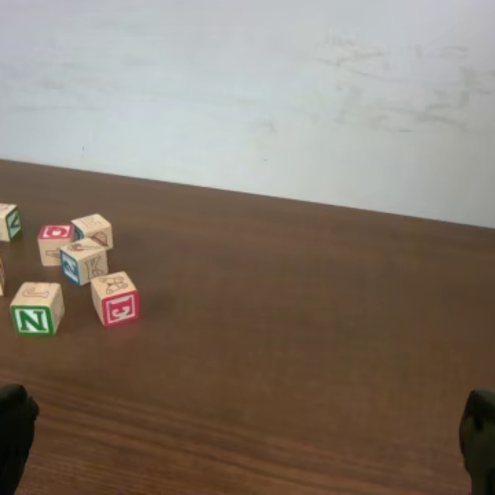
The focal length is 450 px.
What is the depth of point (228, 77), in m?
0.568
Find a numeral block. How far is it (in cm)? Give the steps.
Location: (113, 288)
Edge pixels: (110, 275), (122, 322)
Size in pixels = √((122 - 110)² + (322 - 275)²) = 49 px
True size ≈ 4.0 cm
Distance = focal length · true size / size in pixels = 450 · 4.0 / 49 = 36.7 cm
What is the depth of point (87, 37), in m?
0.572
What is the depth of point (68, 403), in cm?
29.9
